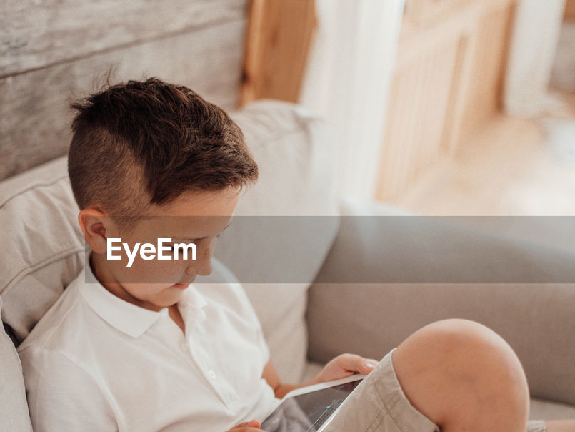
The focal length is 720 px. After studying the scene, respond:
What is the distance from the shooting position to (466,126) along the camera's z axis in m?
4.18

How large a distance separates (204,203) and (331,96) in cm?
142

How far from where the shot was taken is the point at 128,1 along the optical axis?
5.32ft

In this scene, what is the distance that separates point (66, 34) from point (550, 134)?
3432mm

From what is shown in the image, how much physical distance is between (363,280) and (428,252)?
0.48ft

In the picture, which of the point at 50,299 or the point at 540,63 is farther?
the point at 540,63

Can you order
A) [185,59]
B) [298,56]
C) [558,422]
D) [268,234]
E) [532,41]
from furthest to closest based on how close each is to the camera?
[532,41]
[298,56]
[185,59]
[268,234]
[558,422]

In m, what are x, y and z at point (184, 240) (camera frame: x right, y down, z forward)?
(-0.14, 0.03, 0.93)

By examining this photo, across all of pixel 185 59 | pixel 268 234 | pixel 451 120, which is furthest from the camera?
pixel 451 120

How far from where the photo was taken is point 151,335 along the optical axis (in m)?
0.98

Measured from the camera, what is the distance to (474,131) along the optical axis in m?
4.27

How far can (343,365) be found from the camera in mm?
1081

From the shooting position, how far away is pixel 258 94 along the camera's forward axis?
233cm

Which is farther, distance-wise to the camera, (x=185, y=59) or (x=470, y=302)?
(x=185, y=59)

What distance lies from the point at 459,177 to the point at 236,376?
2.74 metres

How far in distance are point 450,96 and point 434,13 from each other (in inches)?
29.8

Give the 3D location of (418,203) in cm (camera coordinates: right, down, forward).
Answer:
(57, -5, 323)

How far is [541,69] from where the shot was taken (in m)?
4.59

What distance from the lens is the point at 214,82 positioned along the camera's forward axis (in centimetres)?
210

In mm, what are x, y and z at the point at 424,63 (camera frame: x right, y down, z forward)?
(540, -603, 2935)

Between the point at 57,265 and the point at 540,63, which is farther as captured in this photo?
the point at 540,63

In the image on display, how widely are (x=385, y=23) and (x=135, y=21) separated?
2.89ft

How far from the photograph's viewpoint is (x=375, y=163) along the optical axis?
2456 millimetres
